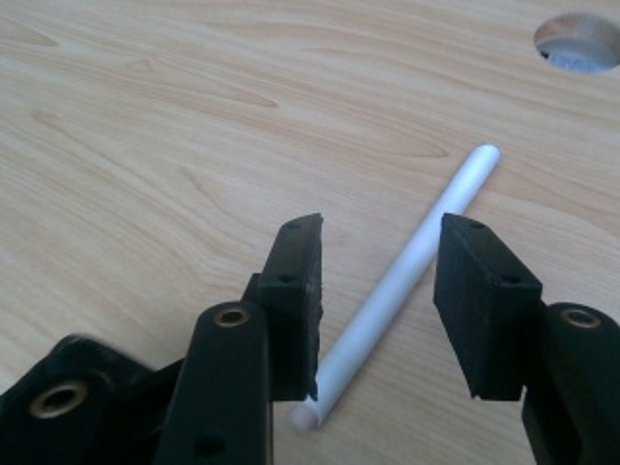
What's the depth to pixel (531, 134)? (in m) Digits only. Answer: 0.201
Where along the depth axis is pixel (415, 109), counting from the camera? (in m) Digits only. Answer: 0.221
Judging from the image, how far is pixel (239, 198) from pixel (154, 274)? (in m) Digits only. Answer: 0.053
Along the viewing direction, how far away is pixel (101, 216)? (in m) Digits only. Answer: 0.221
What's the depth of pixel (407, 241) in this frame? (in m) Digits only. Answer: 0.177
